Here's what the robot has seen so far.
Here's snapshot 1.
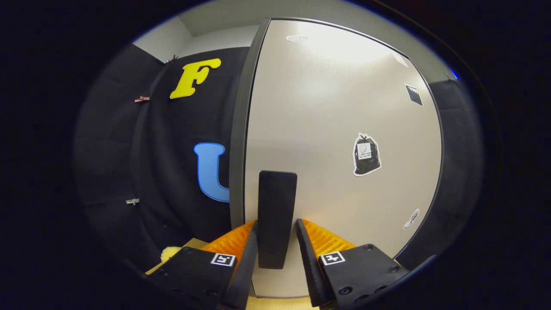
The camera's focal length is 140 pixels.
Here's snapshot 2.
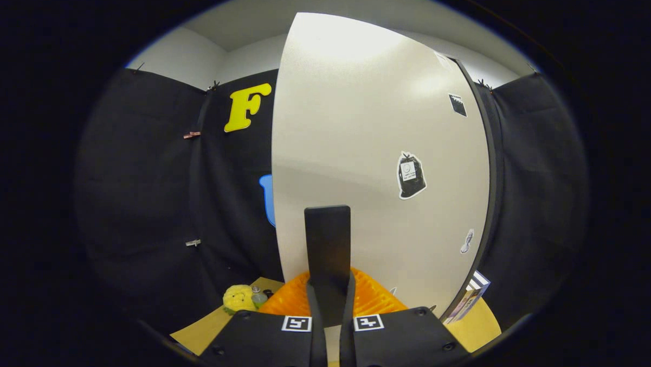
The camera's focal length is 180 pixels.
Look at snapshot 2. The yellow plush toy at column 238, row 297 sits forty-six centimetres from the camera.
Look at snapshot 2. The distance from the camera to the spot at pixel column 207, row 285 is seventy centimetres.
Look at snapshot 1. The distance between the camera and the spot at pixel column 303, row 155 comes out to fourteen centimetres.
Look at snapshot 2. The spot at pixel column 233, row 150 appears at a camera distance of seventy-eight centimetres.
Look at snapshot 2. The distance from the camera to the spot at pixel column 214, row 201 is eighty-one centimetres.
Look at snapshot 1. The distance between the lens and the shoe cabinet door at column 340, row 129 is thirteen centimetres.
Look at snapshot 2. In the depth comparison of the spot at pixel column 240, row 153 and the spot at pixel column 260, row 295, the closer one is the spot at pixel column 260, row 295.
